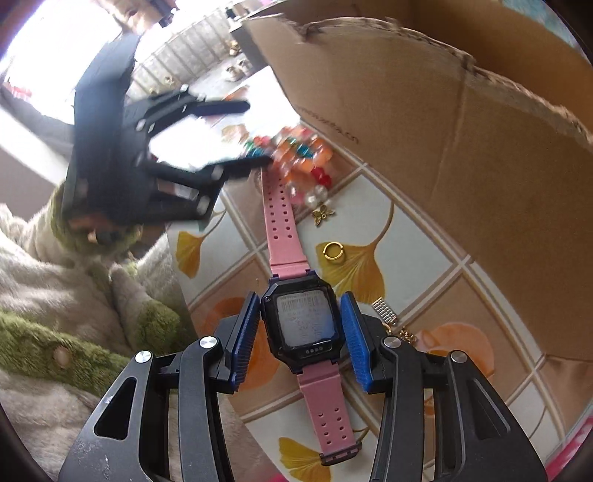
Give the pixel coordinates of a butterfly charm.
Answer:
(323, 214)

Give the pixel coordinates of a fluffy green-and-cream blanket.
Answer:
(74, 296)

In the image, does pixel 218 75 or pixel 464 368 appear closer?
pixel 464 368

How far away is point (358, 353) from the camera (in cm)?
8.3

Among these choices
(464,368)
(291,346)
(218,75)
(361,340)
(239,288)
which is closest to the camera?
(464,368)

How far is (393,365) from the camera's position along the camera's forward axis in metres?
0.069

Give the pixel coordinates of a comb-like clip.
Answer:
(383, 310)

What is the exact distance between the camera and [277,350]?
11.8 centimetres

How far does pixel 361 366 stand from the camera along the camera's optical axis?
78 millimetres

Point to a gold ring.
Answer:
[332, 250]

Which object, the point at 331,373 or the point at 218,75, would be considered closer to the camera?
the point at 331,373

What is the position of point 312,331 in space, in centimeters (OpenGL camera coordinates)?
(0.6, -4.9, -12.3)

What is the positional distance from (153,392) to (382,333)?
93 millimetres

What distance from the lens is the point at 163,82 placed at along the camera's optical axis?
1512 mm

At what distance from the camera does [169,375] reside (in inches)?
2.41

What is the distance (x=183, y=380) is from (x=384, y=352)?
72mm

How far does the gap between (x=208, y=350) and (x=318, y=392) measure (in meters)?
0.088

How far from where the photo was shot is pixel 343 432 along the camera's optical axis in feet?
0.364

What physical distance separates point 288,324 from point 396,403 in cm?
8.1

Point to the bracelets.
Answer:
(296, 156)

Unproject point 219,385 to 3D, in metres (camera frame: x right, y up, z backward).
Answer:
(-0.029, -0.049, -0.064)

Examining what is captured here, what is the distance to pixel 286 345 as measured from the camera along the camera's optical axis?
0.117 metres
